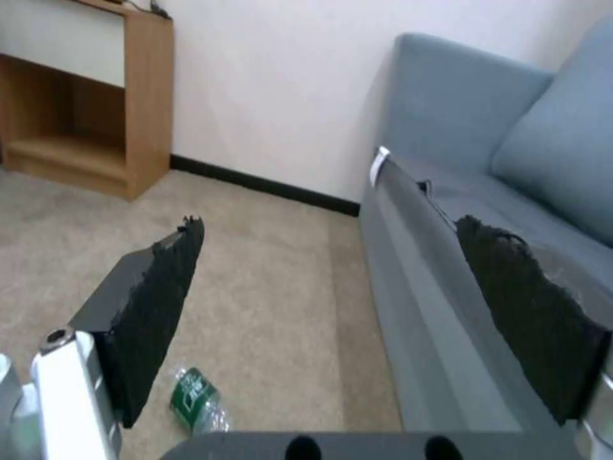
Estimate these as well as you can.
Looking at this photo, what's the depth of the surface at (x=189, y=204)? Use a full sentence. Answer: The camera is separated from the surface at (x=189, y=204) by 110.8 centimetres.
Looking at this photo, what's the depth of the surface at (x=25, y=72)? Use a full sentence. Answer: The camera is separated from the surface at (x=25, y=72) by 99.8 centimetres.
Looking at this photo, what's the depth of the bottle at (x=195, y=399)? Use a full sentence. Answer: The camera is separated from the bottle at (x=195, y=399) by 47.9 centimetres.
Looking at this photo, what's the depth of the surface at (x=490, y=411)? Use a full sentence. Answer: The camera is separated from the surface at (x=490, y=411) by 34.8 centimetres.
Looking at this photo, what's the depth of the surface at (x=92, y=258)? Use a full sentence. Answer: The camera is separated from the surface at (x=92, y=258) by 76.9 centimetres.
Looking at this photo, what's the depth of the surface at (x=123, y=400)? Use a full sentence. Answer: The camera is separated from the surface at (x=123, y=400) by 7.4 centimetres.
